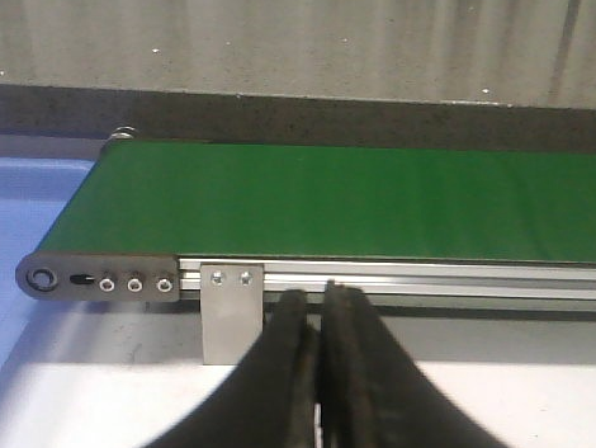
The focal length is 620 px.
Which one's further back, the surface at (213, 94) or the surface at (531, 395)?
=> The surface at (213, 94) lies farther out.
What distance is the surface at (570, 213) from the camera at, in inches?
=> That's 15.1 inches.
Between the surface at (192, 293) and the surface at (531, 395), what's the distance, in inches?
=> That's roughly 7.8 inches.
Is it the surface at (389, 237) or the surface at (564, 85) that's closer to the camera?
=> The surface at (389, 237) is nearer the lens.
Say the depth of the surface at (272, 119). Report lengths in inches.
=> Its depth is about 19.8 inches.
Please tell me the depth of the surface at (192, 293) as seen from the camera. Report lengths in inches.
=> Maybe 13.6 inches.
